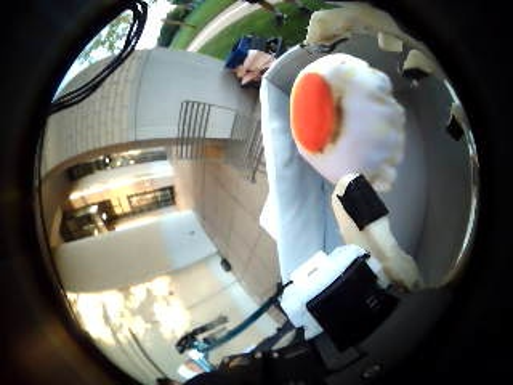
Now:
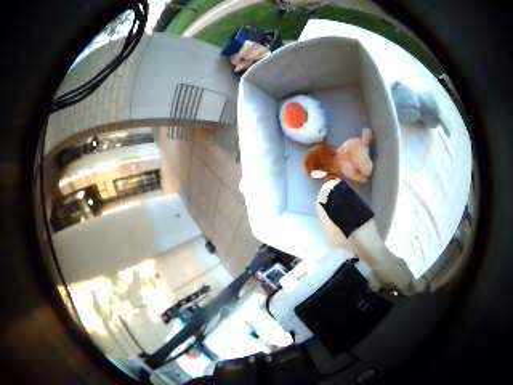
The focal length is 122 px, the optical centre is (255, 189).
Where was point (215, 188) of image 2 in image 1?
[229, 206]
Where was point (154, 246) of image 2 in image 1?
[168, 262]
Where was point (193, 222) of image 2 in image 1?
[208, 239]
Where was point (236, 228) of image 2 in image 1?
[253, 247]
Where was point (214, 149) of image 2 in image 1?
[226, 167]
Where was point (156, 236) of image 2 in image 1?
[170, 253]
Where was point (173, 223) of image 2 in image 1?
[188, 240]
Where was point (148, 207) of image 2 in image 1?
[162, 223]
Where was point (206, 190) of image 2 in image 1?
[220, 207]
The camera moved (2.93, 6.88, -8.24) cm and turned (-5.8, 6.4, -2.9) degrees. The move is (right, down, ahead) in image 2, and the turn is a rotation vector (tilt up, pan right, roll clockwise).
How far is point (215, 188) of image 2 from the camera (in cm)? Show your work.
Same point in image 1: (229, 206)
Lens distortion: small
With the camera's turn undone = (229, 206) rotated by (5.8, -6.4, 2.9) degrees = (214, 192)
Disparity in y = 192 − 188 = 4 px, too small to triangulate
Depth ≈ 207.7 cm
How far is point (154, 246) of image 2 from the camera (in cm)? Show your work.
Same point in image 1: (168, 262)
Lens distortion: too large to triangulate
Depth ≈ 238.8 cm
